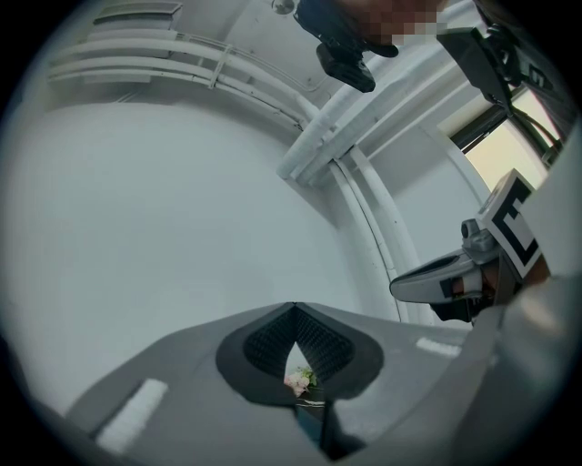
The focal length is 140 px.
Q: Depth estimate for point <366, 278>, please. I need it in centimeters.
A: 95.4 centimeters
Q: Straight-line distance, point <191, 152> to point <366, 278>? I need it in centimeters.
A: 146.3 centimeters
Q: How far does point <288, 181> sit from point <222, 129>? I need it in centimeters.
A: 71.0 centimeters
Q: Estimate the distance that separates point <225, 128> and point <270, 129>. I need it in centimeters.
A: 64.9 centimeters
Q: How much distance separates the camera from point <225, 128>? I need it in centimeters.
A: 92.3 centimeters
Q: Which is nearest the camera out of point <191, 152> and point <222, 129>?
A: Point <191, 152>
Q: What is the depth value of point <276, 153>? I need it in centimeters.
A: 119.0 centimeters
